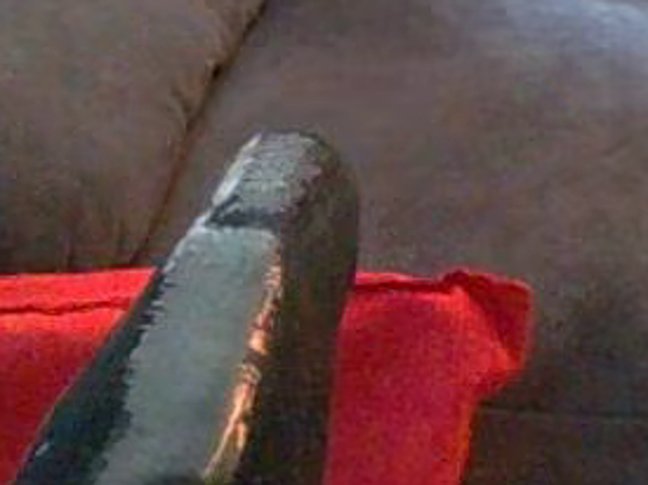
How far is the spot at pixel (267, 415) from the spot at pixel (90, 64), in meters?
0.388 meters or so.
whats closer to the camera the spot at pixel (90, 64) or the spot at pixel (594, 10)
That would be the spot at pixel (90, 64).
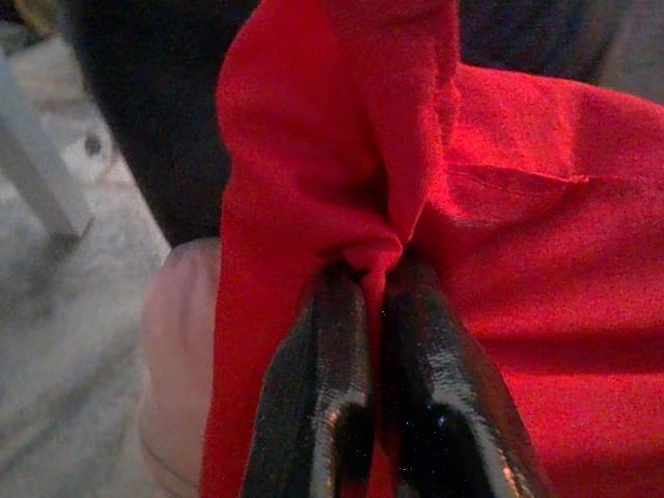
How far is the spot at pixel (415, 204) from the spot at pixel (477, 154), in meters?
0.024 meters or so.
whats closer to the camera the spot at pixel (414, 89) or the spot at pixel (101, 445)
That would be the spot at pixel (414, 89).
